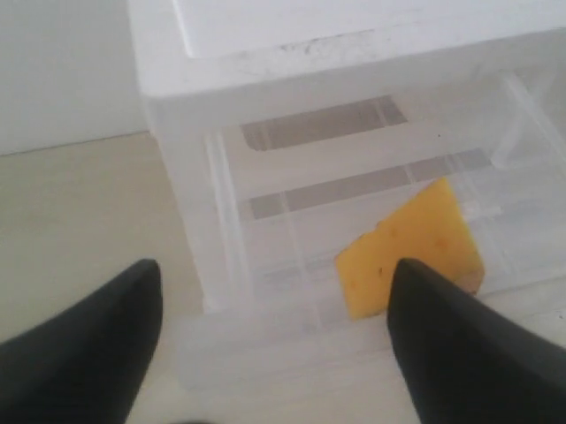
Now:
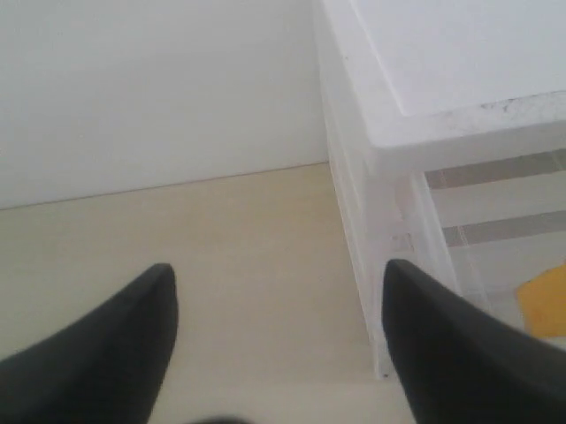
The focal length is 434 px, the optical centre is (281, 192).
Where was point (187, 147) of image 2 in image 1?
out of view
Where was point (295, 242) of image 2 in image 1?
[137, 219]
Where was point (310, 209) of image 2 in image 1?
[156, 180]
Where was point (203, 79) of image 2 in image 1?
out of view
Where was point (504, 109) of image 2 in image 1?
[306, 50]
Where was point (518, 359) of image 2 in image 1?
on the gripper
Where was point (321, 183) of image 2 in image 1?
hidden
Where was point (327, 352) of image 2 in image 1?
[170, 339]
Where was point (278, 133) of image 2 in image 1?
[110, 93]
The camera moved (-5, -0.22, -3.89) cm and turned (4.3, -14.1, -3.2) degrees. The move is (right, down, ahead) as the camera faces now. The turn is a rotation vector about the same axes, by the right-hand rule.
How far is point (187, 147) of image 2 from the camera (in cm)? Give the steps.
Same point in image 1: out of view, so can't triangulate
Depth ≈ 52.3 cm
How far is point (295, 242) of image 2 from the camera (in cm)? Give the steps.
Same point in image 1: (137, 219)
Lens distortion: small
Without the rotation = (137, 219) rotated by (-4.3, 14.1, 3.2) degrees = (246, 245)
Disparity in x = 246 − 295 = -49 px
Pixels from centre = 246 − 281 = -35 px
Depth = (focal length × move right − pixels from centre × move ahead) / disparity = (434 × (-5) − (-35) × (-3.89)) / (-49) = (-2170 − 136.15) / (-49) = -2306.15 / (-49) = 47.1 cm
